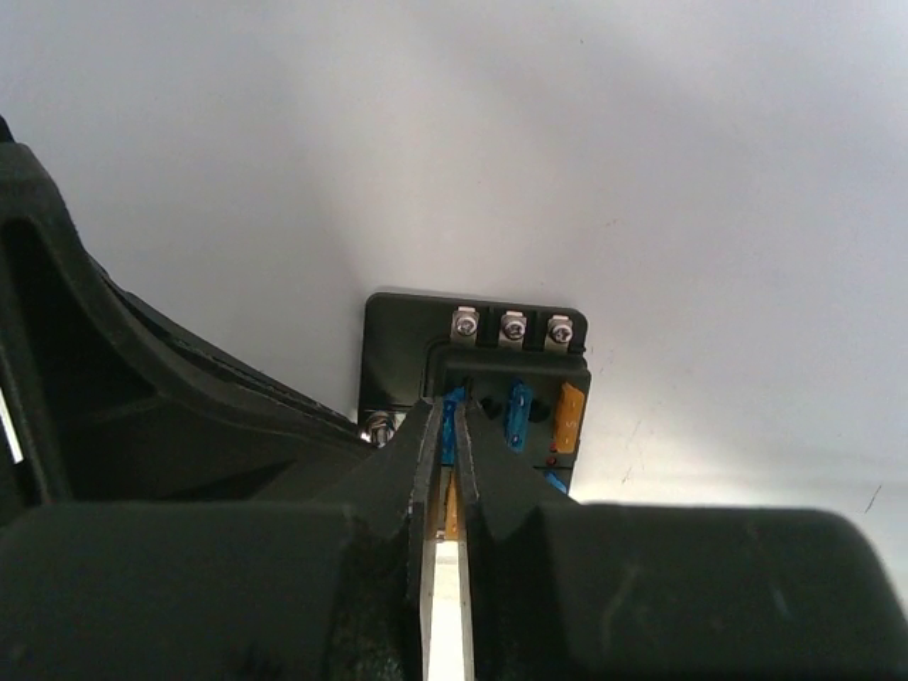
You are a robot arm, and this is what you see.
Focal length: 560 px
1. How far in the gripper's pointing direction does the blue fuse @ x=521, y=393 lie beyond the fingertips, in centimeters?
1.4 cm
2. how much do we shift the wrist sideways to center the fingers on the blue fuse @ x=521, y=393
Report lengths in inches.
right: 1.0 in
